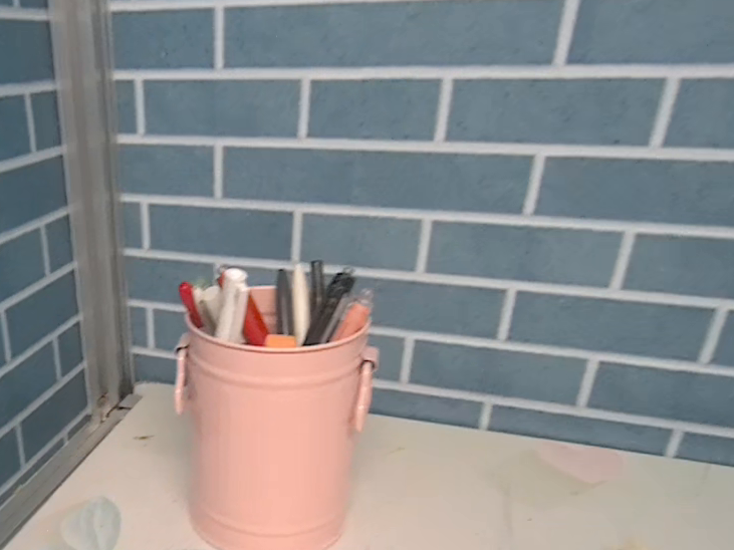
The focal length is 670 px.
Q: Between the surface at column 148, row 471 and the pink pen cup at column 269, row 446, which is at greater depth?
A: the surface at column 148, row 471
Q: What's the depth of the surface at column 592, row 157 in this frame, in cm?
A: 50.5 centimeters
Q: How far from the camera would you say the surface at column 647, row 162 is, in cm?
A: 50.1 centimeters
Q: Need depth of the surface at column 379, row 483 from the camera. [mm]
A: 427 millimeters
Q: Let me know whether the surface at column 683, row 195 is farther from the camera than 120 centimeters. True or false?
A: false
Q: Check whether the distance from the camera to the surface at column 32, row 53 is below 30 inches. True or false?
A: true
